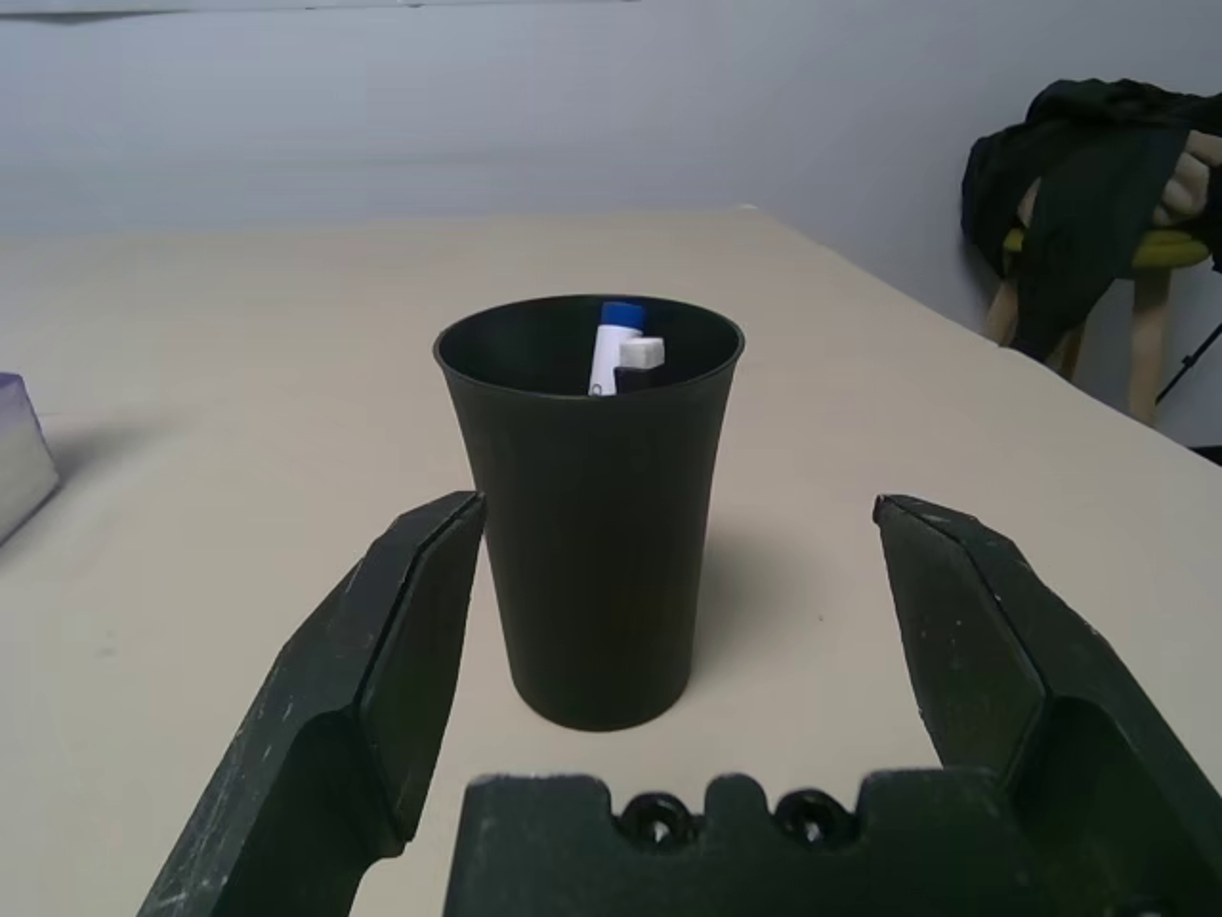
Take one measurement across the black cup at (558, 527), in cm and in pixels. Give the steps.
Real size ≈ 13.3 cm
Edges: (530, 705), (597, 294)
Size in the image = √((597 - 530)² + (705 - 294)²) = 416 px
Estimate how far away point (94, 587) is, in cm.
30.0
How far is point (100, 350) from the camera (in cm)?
57.0
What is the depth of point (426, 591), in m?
0.102
